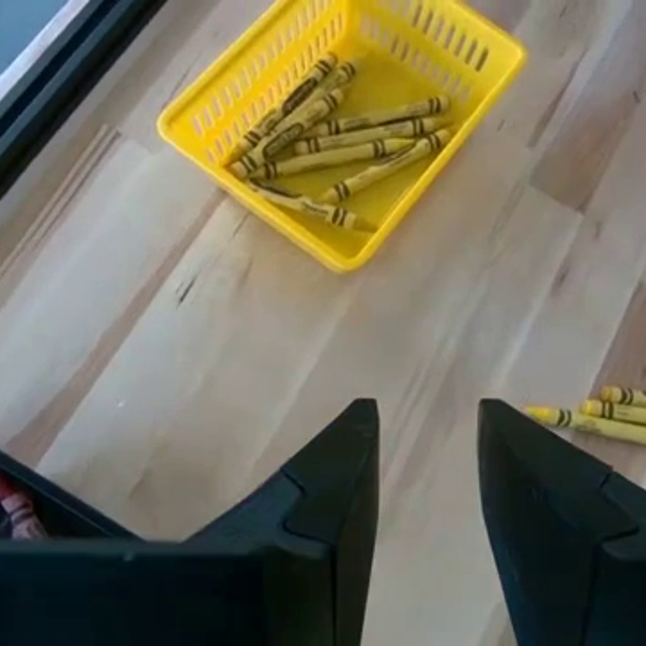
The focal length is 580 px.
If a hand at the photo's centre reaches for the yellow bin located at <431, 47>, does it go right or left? right
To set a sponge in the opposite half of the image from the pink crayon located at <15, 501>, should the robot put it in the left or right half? right
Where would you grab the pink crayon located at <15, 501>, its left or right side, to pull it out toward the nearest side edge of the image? left
